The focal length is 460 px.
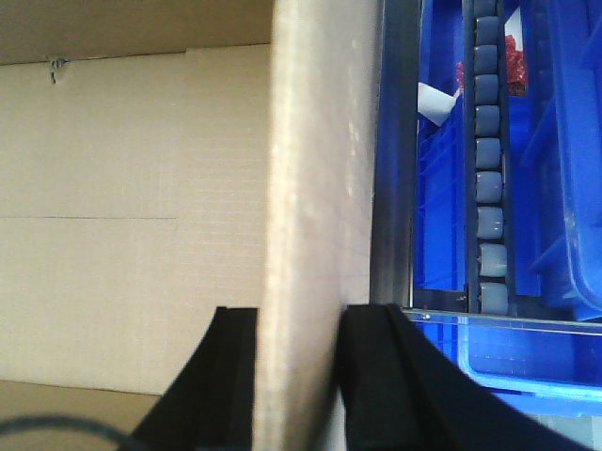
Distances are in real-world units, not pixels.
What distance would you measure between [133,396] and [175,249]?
107mm

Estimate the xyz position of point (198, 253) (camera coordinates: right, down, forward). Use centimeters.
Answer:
(-7.4, 3.1, 33.4)

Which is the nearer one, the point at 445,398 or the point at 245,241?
the point at 445,398

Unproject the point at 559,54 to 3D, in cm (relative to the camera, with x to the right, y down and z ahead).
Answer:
(17.8, -10.8, 32.3)

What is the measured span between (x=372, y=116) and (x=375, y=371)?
5.04 inches

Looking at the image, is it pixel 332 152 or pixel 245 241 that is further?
pixel 245 241

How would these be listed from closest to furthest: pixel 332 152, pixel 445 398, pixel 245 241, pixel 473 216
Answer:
pixel 445 398 < pixel 332 152 < pixel 245 241 < pixel 473 216

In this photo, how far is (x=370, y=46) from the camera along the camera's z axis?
0.533 feet

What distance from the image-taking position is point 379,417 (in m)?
0.076

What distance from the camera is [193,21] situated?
0.308 metres

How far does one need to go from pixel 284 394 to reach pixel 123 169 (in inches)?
12.53

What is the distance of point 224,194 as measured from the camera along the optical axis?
0.335 metres

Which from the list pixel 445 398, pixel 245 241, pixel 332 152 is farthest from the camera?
pixel 245 241

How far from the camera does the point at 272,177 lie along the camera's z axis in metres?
0.075

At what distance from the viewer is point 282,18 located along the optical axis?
0.246 ft

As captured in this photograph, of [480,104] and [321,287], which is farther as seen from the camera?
[480,104]

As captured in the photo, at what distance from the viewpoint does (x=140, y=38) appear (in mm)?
335

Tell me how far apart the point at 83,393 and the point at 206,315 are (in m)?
0.109

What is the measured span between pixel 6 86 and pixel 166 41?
0.515 feet

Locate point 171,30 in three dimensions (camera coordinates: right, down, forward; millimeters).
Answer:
(-89, -124, 323)

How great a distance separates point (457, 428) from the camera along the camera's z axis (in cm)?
6.7

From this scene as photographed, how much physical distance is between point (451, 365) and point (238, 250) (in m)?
0.251

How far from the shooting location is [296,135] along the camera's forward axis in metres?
0.076
